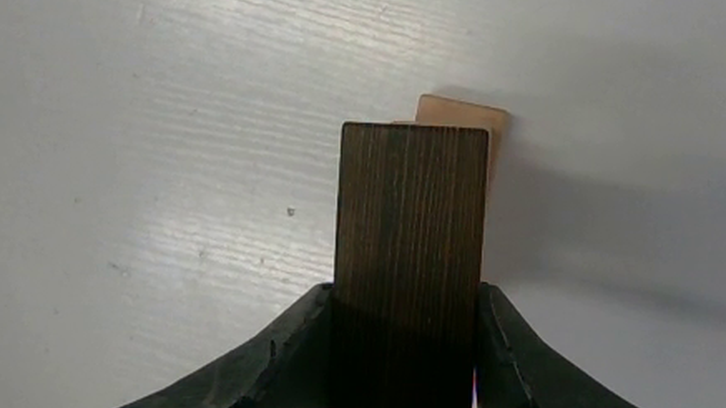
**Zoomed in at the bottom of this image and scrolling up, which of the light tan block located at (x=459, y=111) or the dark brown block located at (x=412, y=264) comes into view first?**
the dark brown block

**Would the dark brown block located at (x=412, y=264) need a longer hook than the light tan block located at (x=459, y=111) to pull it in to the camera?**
no

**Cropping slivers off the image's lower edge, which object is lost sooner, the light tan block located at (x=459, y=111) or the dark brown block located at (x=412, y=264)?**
the dark brown block

